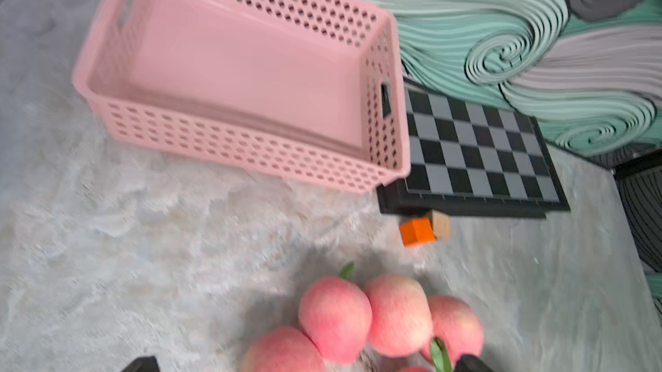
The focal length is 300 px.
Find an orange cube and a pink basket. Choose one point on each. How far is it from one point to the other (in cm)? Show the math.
Orange cube: pixel (417, 231), depth ~ 39.8 cm
Pink basket: pixel (238, 64), depth ~ 40.9 cm
Difference across the image ~ 32.0 cm
Depth difference = 40.9 - 39.8 = 1.1 cm
Total distance = sqrt(difference across the image**2 + depth difference**2) = sqrt(32.0**2 + 1.1**2) = 32.0 cm
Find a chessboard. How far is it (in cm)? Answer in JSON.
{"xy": [479, 155], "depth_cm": 47.0}
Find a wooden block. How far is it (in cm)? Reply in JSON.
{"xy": [440, 220], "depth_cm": 41.5}
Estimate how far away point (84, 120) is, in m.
0.326
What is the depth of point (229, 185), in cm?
35.9
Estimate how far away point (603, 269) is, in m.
0.542
